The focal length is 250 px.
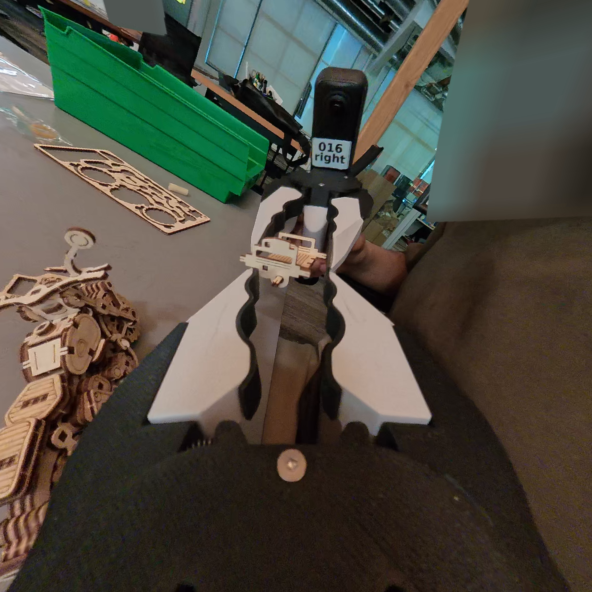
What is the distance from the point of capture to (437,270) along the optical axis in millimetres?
253

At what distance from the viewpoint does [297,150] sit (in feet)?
4.789

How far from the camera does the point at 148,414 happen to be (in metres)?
0.063

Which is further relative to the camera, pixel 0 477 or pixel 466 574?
pixel 0 477

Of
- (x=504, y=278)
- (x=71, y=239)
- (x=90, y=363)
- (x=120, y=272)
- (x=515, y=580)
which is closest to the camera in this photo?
(x=515, y=580)

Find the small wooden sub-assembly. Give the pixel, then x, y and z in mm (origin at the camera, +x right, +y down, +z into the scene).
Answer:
[281,257], at (-9, -24, 156)

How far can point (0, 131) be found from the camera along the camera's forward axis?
25.4cm

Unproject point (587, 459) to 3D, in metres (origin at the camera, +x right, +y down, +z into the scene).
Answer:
(0.133, 0.075, 0.113)

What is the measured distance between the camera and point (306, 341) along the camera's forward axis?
4.616 feet

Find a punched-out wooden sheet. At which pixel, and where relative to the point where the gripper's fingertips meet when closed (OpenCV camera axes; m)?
(128, 189), offset (-0.202, -0.114, 0.147)

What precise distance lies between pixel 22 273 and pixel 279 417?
0.199 meters

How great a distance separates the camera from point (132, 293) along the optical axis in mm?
196

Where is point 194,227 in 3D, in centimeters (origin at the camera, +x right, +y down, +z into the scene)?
(-12.9, -8.7, 31.7)

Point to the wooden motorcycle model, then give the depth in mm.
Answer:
(70,336), 106 mm

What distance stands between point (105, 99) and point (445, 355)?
0.522m

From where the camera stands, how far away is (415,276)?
28.4cm

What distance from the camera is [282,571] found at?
1.50 inches

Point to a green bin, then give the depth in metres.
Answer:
(144, 125), 0.361 metres

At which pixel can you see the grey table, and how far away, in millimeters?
(160, 256), 244 millimeters

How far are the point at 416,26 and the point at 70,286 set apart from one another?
461.6cm

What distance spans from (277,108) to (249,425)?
1.672m

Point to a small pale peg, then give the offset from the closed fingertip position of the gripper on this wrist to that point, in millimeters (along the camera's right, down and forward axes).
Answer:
(177,188), offset (-170, -139, 202)

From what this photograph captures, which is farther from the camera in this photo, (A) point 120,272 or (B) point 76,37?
(B) point 76,37
